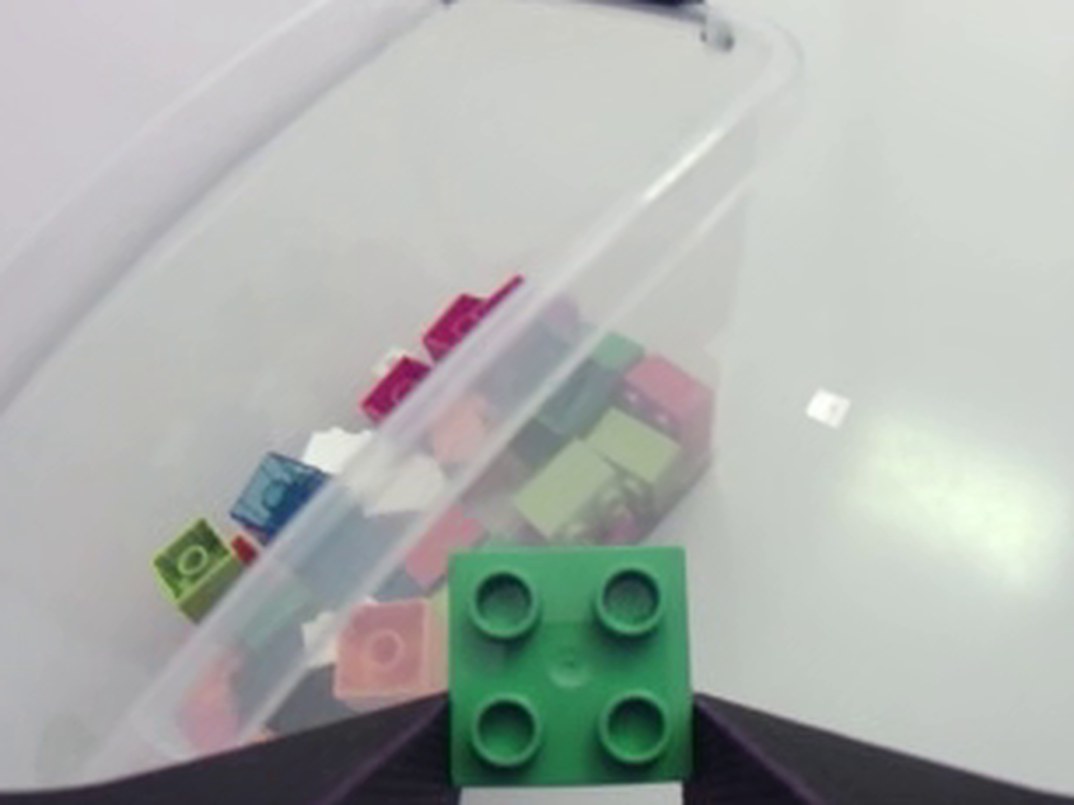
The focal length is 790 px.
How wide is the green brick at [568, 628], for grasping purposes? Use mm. 31 millimeters
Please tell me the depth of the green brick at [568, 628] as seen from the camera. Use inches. 4.1 inches
